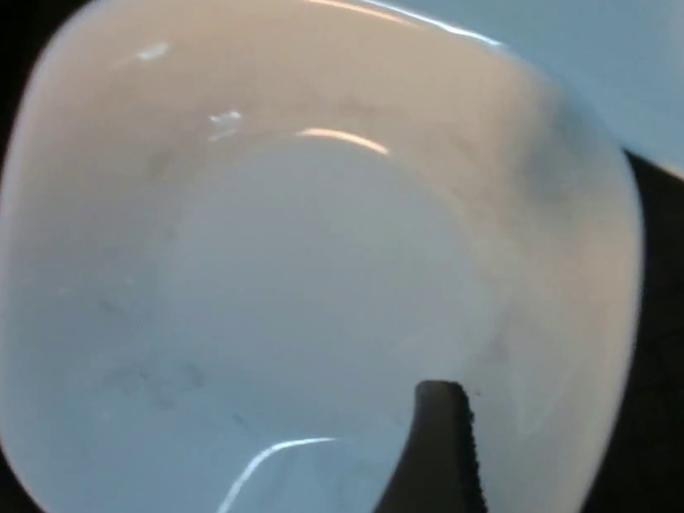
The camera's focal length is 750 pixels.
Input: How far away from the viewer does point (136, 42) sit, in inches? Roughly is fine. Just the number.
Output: 6
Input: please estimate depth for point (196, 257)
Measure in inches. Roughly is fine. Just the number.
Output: 7
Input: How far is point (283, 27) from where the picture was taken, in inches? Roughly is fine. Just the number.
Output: 6
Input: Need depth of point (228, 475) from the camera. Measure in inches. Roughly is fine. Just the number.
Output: 7
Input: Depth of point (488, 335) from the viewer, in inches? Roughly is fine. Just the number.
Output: 7
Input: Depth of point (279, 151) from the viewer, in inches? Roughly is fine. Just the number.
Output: 7
